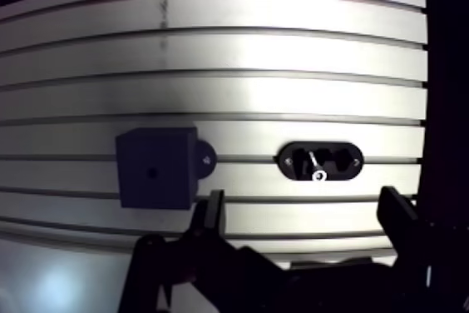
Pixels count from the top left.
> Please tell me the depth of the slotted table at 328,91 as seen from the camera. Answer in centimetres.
35.7
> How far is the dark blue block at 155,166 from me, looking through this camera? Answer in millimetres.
303
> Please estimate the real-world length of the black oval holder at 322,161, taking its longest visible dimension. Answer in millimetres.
107
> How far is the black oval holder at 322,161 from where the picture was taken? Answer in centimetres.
34.2
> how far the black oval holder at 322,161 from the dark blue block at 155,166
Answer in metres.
0.175
